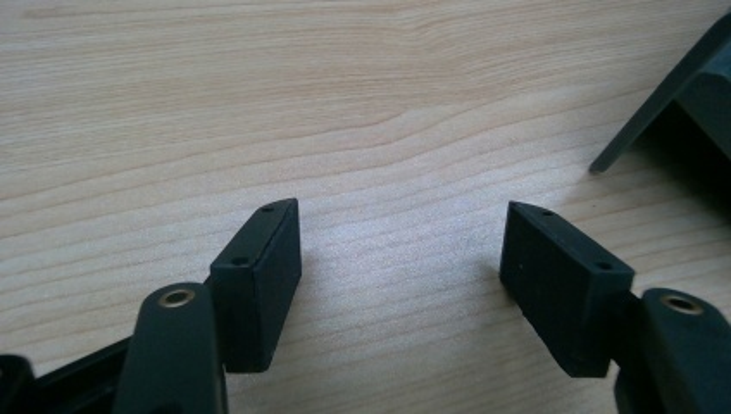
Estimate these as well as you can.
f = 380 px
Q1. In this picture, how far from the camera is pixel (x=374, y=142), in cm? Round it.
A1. about 13 centimeters

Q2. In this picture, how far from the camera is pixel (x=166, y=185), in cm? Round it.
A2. about 12 centimeters

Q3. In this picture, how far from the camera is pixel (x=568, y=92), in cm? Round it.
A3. about 15 centimeters

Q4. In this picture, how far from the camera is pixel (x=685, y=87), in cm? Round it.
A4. about 8 centimeters

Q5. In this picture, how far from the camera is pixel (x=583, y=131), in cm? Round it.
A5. about 14 centimeters

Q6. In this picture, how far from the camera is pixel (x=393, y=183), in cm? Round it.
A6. about 13 centimeters

